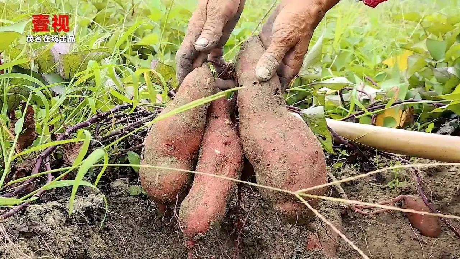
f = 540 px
As the crow flies, the yellow leaf @ (399, 60) to the sweet potato @ (276, 139) is 741 millimetres.
Ranking the sweet potato @ (276, 139) and the yellow leaf @ (399, 60) by depth, the farther comes out as the yellow leaf.
Judging by eye, point (283, 136) is 688 millimetres from the camera.
The actual distance between point (451, 183) and point (26, 219) is close to 727 millimetres.
